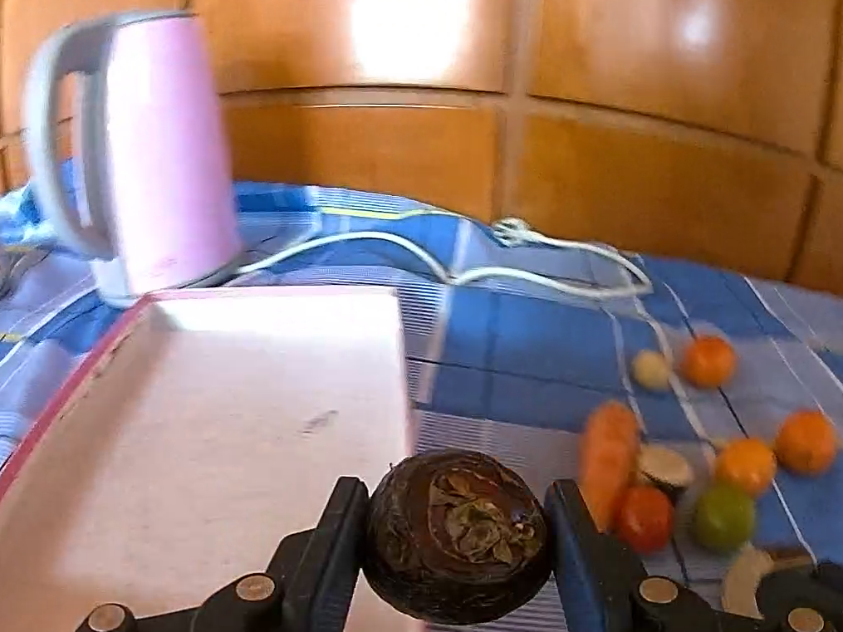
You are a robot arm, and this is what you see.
- If the camera moved only as far as the pink kettle is away, would it still fall short of the dark brown round fruit at (457,538)?
= no
- With only the camera's flash as light, would the pink kettle receive less flash light than the dark brown round fruit at (457,538)?
= yes
- If the dark brown round fruit at (457,538) and the pink kettle swapped places, which way would the dark brown round fruit at (457,538) have to move across the image, left or right?
= left
- In pixel coordinates where y counts downward from the top row, which of the pink kettle or the dark brown round fruit at (457,538) has the larger y value?
= the dark brown round fruit
- To reach the pink kettle starting at the dark brown round fruit at (457,538), which would be the wrong way to move in the image, right or left?
= right
